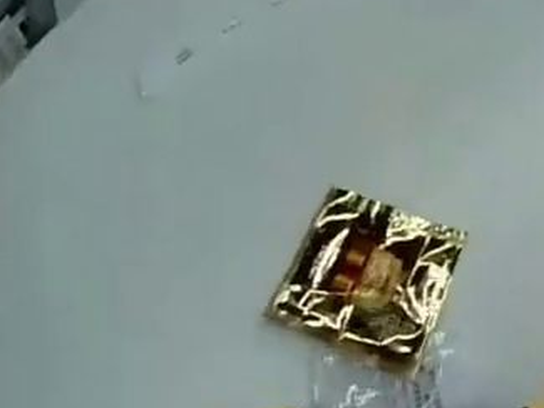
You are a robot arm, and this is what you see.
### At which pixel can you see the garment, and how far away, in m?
I don't see any garment in this image.

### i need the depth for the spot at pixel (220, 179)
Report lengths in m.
Around 0.180 m

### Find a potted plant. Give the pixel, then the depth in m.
I can't spot any potted plant.

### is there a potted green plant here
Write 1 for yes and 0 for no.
0

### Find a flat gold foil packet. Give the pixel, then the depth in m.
(367, 273), 0.131 m

